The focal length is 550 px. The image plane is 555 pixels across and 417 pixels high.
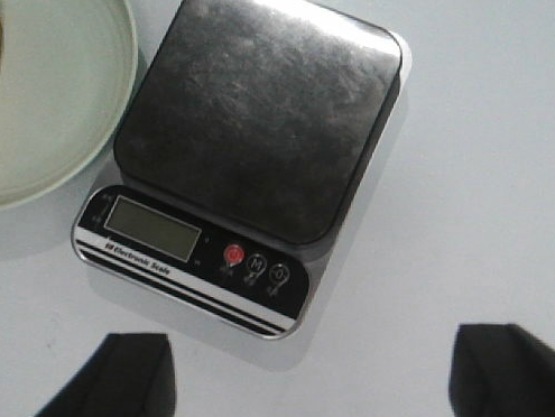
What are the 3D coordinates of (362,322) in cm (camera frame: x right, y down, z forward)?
(5.2, 6.9, 33.3)

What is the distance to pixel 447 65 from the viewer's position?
1.193 feet

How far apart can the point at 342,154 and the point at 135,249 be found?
13.3 cm

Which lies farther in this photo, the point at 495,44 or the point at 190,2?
the point at 495,44

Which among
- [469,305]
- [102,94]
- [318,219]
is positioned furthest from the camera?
[102,94]

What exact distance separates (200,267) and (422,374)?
0.479ft

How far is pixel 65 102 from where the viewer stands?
0.365 m

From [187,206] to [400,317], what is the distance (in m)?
0.144

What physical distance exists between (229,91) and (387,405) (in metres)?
0.207

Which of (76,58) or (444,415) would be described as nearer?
(444,415)

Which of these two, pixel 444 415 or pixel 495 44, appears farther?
pixel 495 44

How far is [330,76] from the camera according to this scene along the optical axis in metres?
0.325

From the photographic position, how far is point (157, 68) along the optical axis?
0.331 m

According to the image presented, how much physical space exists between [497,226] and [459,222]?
0.077 feet

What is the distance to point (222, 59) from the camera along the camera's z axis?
1.084ft

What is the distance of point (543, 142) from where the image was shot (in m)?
0.350

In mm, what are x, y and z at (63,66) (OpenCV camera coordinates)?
(-139, -92, 370)

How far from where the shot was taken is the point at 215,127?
1.059ft

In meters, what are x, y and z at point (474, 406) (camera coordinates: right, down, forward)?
(0.035, 0.035, 0.097)

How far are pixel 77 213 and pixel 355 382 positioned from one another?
0.663ft

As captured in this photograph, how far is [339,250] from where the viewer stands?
34.3 centimetres

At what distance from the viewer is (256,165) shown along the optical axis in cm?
31.7

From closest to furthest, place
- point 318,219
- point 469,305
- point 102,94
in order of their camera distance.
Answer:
point 318,219, point 469,305, point 102,94
